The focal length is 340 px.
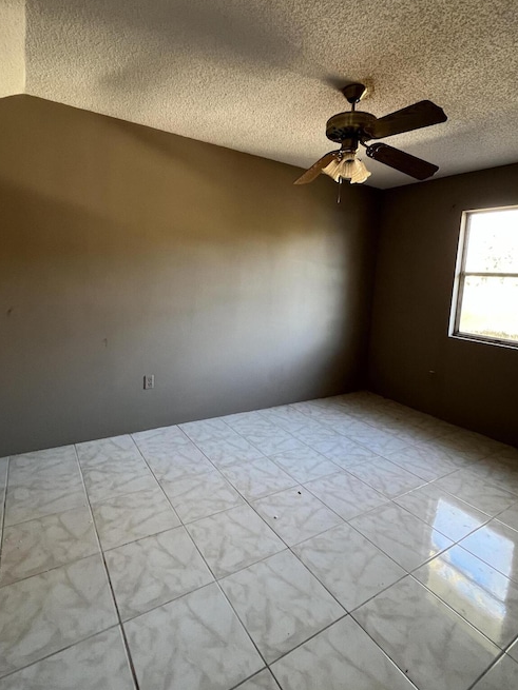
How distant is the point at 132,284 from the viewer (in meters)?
2.66

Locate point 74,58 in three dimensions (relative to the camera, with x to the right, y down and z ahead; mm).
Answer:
(-961, -1501, 1637)

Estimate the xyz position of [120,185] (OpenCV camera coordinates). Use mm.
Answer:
(-1038, -1213, 2455)

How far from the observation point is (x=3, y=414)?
2.38 metres

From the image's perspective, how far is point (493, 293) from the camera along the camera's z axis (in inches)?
123

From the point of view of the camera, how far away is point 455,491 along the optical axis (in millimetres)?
2393

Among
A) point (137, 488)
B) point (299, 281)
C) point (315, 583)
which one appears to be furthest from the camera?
point (299, 281)

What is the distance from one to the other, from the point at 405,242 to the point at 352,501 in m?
2.79

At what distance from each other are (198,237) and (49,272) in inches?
45.8

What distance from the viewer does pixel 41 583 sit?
157 cm

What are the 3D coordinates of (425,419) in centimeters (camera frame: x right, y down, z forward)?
(169, 73, 354)

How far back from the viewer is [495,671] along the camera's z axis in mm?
1338

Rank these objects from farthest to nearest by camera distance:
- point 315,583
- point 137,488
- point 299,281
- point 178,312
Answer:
1. point 299,281
2. point 178,312
3. point 137,488
4. point 315,583

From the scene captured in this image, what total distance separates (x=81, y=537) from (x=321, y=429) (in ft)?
6.66

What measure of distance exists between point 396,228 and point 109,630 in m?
4.02

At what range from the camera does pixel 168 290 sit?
282 cm

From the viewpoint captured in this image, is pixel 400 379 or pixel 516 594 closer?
pixel 516 594

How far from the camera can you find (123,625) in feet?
4.65

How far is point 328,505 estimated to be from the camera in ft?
7.16

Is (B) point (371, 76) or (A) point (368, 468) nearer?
(B) point (371, 76)

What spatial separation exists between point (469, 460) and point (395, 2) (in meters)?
2.96

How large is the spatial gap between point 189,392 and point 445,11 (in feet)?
9.48

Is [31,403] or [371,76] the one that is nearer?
[371,76]
